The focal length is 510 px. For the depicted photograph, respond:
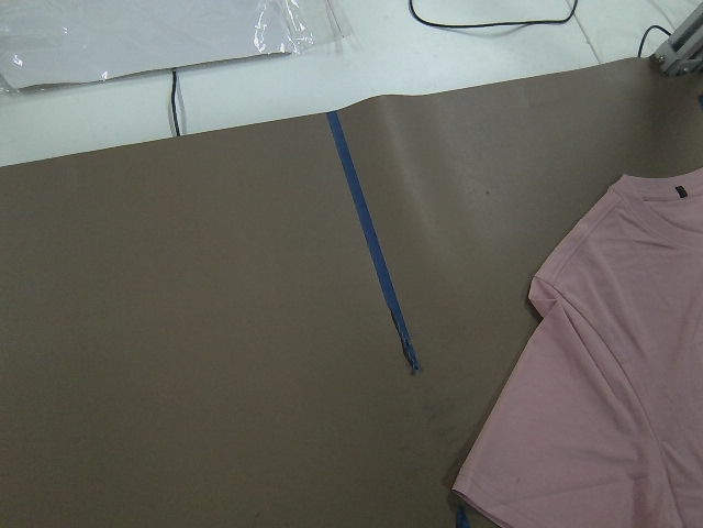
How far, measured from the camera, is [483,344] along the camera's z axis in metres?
0.427

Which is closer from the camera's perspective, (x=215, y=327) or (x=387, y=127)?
(x=215, y=327)

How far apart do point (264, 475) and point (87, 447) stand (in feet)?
0.421

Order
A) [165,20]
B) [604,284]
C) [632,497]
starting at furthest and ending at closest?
[165,20] > [604,284] > [632,497]

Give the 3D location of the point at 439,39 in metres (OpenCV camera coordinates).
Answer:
(0.114, -0.295, 0.662)

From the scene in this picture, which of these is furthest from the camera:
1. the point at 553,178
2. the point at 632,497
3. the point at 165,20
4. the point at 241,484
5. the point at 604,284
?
the point at 165,20

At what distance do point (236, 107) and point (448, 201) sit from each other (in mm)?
280

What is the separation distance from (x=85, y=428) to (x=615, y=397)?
41.6 cm

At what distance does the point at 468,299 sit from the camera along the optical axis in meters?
0.439

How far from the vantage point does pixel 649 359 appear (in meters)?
0.439

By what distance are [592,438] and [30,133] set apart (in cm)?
62.0

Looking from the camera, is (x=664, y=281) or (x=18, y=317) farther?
(x=664, y=281)

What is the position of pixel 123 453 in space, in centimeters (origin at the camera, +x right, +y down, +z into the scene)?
(-16.5, 13.4, 36.8)

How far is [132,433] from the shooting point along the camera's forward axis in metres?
0.373

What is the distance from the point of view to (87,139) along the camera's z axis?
1.803 ft

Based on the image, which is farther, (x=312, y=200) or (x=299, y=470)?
(x=312, y=200)

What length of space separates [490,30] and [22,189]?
1.905 feet

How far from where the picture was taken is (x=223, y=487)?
0.368 m

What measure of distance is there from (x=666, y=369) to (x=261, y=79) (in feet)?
1.689

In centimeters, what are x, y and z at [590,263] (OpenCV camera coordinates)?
(21.6, -0.3, 46.3)

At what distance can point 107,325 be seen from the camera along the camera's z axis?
1.300ft

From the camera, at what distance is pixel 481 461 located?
0.392 meters

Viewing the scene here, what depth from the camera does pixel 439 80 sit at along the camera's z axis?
638mm
